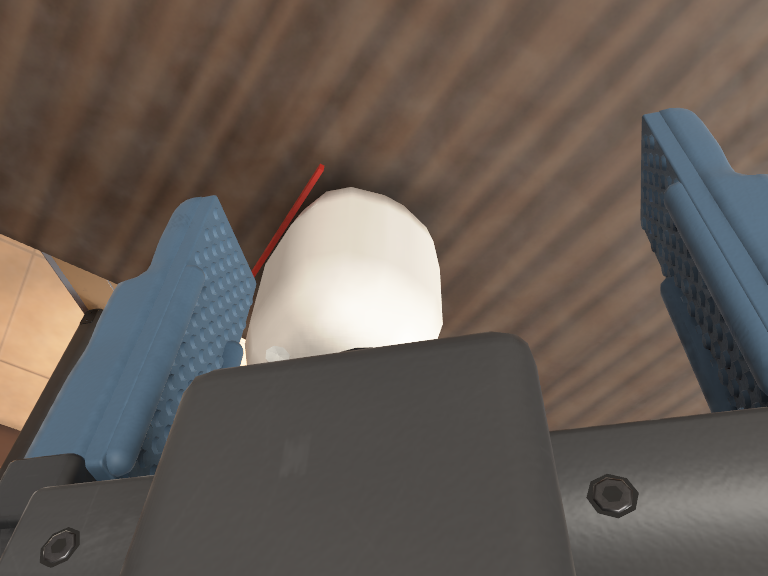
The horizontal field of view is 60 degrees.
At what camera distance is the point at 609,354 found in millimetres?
736

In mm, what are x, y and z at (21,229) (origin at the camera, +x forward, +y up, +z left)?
(650, 57, 352)

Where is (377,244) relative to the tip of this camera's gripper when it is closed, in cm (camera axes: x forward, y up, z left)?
(35.1, 1.4, 1.5)

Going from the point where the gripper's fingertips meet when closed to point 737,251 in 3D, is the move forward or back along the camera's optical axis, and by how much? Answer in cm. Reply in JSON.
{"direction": "back", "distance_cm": 5.5}

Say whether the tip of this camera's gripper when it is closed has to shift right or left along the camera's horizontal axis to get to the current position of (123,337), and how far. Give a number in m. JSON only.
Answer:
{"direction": "left", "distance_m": 0.057}

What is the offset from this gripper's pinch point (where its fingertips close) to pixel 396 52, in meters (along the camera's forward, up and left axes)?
(0.370, 0.167, 0.001)

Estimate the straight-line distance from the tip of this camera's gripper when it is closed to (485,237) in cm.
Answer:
49.1

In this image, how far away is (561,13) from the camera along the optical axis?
0.504 metres

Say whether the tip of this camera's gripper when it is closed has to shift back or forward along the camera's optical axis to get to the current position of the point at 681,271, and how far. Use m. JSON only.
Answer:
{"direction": "back", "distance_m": 0.029}

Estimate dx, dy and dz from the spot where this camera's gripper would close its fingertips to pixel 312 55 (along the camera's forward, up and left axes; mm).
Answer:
(374, 165, 67)

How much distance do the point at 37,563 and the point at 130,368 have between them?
0.141 ft

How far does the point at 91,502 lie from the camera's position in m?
0.080

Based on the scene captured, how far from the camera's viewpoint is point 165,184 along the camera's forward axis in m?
0.612

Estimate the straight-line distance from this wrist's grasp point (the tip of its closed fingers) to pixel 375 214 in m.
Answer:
0.383

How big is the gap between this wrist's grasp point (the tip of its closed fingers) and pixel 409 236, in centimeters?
38.2

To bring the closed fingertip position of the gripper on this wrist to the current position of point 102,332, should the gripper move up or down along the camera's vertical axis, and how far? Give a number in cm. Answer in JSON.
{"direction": "down", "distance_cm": 2.7}

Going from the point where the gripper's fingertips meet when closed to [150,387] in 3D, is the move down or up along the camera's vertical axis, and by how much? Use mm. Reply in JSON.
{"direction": "down", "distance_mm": 35}

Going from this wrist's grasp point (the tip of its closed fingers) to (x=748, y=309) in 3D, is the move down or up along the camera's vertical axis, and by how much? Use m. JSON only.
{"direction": "down", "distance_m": 0.022}

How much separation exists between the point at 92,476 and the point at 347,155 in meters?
0.507

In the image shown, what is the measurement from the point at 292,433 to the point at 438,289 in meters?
0.498
